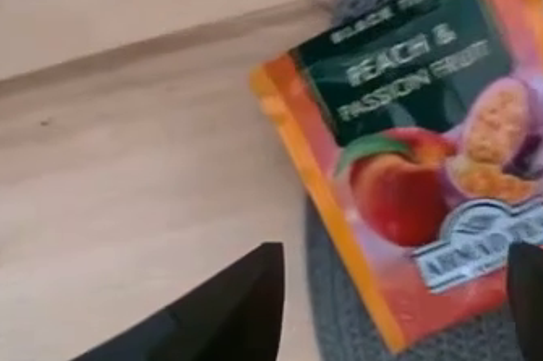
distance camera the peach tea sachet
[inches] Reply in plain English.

The camera is 4.5 in from the peach tea sachet.

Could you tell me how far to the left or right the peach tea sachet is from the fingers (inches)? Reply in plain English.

For the peach tea sachet: 0.3 in right.

